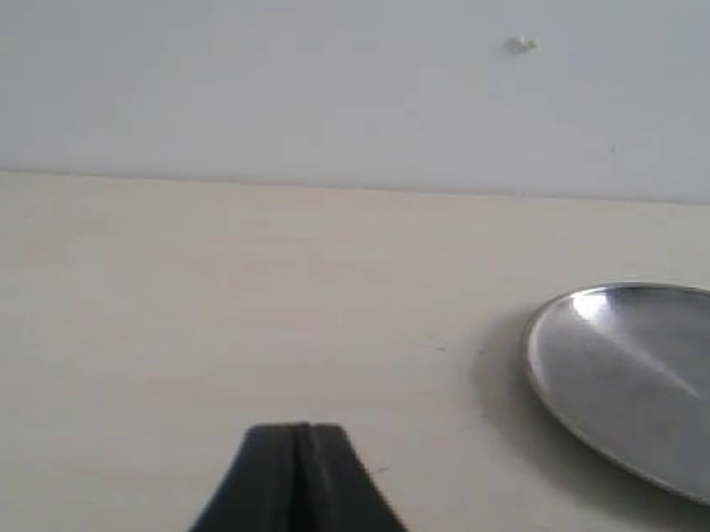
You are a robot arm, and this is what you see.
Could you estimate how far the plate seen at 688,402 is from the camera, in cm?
That's 47.5 centimeters.

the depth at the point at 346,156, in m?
Roughly 0.693 meters.

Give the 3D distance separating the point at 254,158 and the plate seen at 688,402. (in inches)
Approximately 14.8 inches.

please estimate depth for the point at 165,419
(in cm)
42.6 centimeters from the camera.

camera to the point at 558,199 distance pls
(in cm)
Approximately 71.4 centimeters.

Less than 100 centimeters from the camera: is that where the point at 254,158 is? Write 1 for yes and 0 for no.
1

